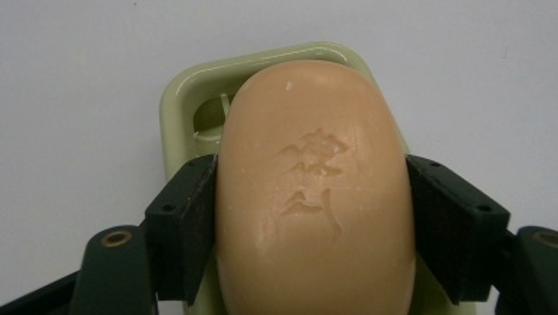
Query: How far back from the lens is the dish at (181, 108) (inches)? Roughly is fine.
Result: approx. 5 inches
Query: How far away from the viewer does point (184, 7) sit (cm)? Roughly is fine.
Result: approx. 18 centimeters
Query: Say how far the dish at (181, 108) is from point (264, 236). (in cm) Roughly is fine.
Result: approx. 7 centimeters
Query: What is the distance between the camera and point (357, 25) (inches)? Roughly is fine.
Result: approx. 7 inches
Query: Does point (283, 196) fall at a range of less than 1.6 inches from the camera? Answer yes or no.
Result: no
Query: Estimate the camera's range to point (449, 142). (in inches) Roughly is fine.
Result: approx. 6 inches
